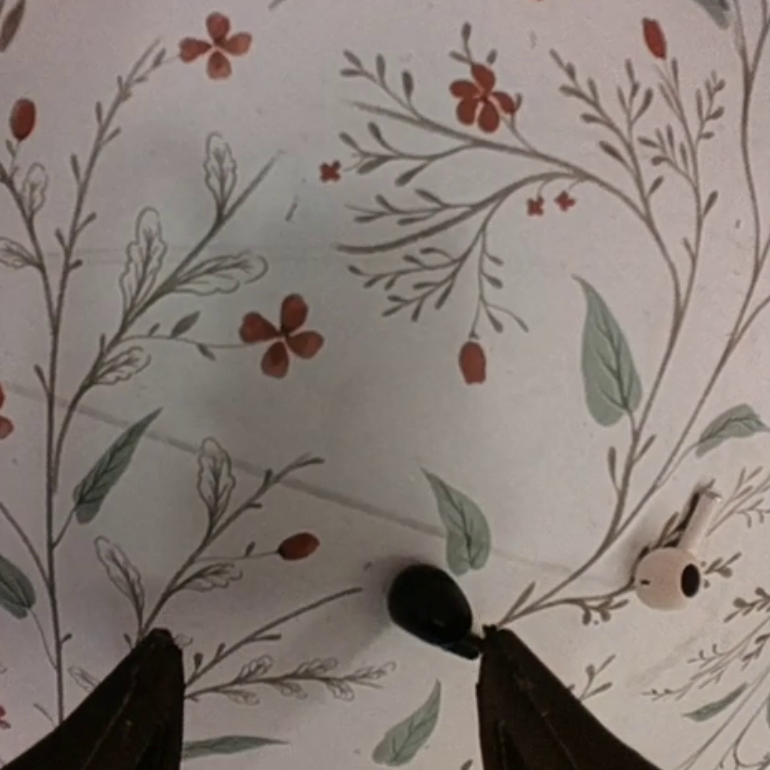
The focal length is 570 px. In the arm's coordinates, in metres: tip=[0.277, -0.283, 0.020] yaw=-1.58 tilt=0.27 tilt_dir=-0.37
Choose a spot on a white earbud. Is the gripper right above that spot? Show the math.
White earbud: at (668, 578)
Going straight down, the gripper lands at: (322, 601)
Offset right in the picture ≈ 0.076 m
Offset up in the picture ≈ 0.003 m
Picture right, in the arm's axes = (cos(yaw), sin(yaw)) = (cos(-1.58), sin(-1.58)) = (-0.009, -1.000)
Picture up, in the arm's axes = (-sin(yaw), cos(yaw)) = (1.000, -0.009)
Move = offset right × picture right + offset up × picture up = 0.076 × (-0.009, -1.000) + 0.003 × (1.000, -0.009) = (0.002, -0.076) m
New position = tip + move = (0.277, -0.283) + (0.002, -0.076) = (0.279, -0.359) m
Distance to move = √(0.002² + (-0.076)²) = 0.076 m
Lined up (within 0.02 m)? 0.076 ≥ 0.02, so no
